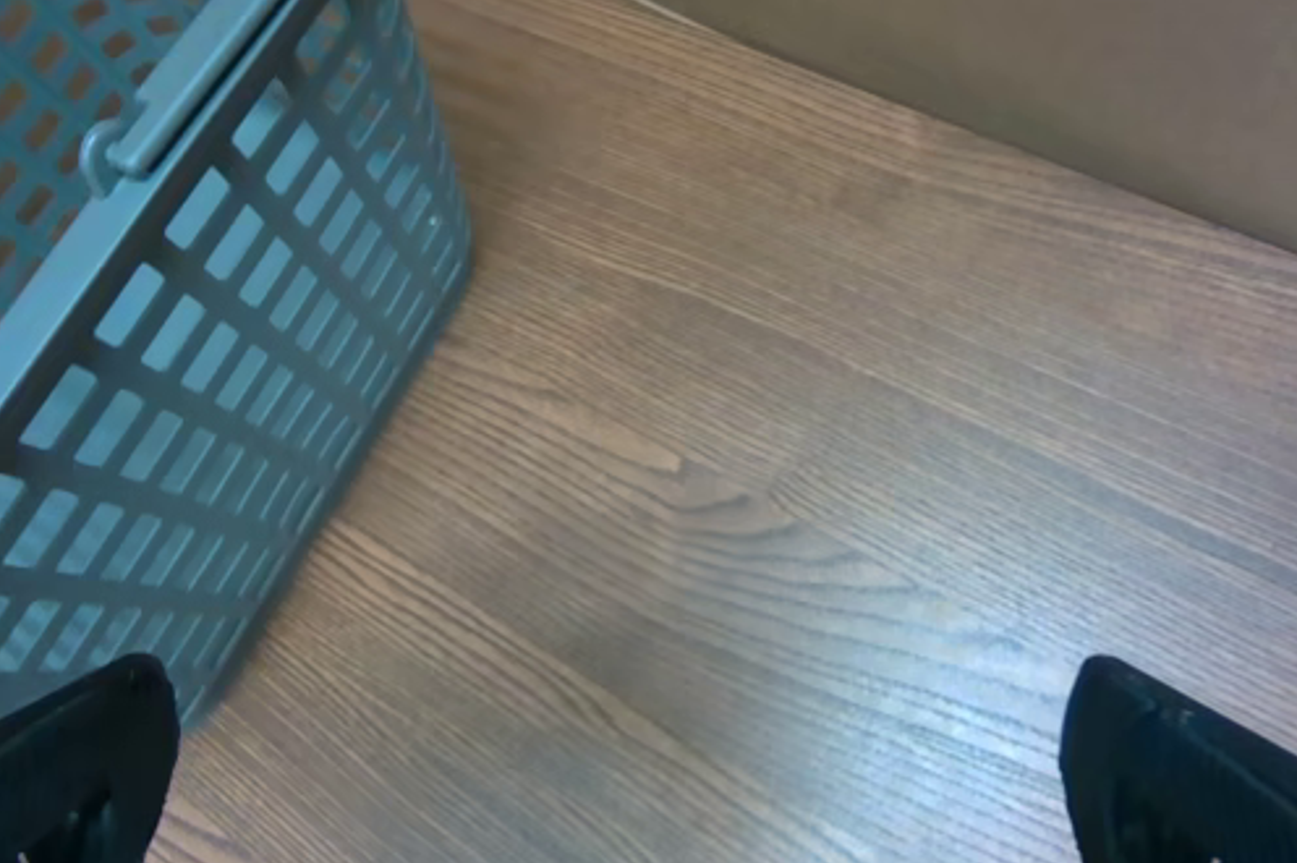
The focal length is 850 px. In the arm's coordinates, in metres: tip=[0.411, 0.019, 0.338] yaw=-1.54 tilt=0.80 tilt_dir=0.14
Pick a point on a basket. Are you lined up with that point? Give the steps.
Basket: pixel (116, 215)
Where the gripper would land if lowered vertically: (673, 707)
Error right in the image ≈ -0.135 m
Error up in the image ≈ 0.119 m
Image right, in the arm's axes = (cos(yaw), sin(yaw)) = (cos(-1.54), sin(-1.54)) = (0.031, -1.000)
Image up, in the arm's axes = (-sin(yaw), cos(yaw)) = (1.000, 0.031)
Move = error right × image right + error up × image up = -0.135 × (0.031, -1.000) + 0.119 × (1.000, 0.031) = (0.115, 0.139) m
New position = tip + move = (0.411, 0.019) + (0.115, 0.139) = (0.526, 0.158) m
Distance to move = √(0.115² + 0.139²) = 0.180 m
Lined up (within 0.02 m)? 0.180 ≥ 0.02, so no
